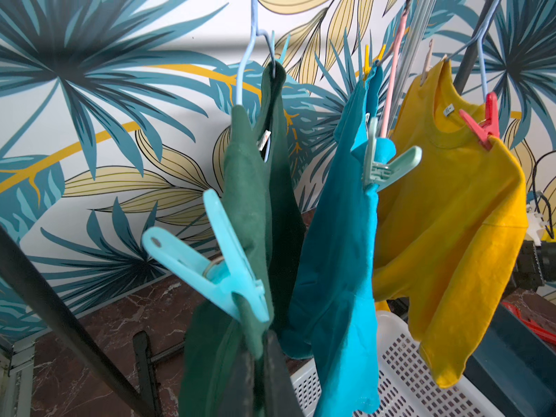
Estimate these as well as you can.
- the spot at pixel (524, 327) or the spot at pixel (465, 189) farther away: the spot at pixel (524, 327)
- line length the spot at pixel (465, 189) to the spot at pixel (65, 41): 56.7 centimeters
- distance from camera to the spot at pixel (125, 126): 40.6 centimeters
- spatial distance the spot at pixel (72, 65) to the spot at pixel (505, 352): 97.5 centimeters
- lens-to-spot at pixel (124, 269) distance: 54.4 centimeters
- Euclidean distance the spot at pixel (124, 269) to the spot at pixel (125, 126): 32.9 centimeters
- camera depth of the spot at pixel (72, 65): 32.4 centimeters
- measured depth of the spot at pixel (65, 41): 30.8 centimeters
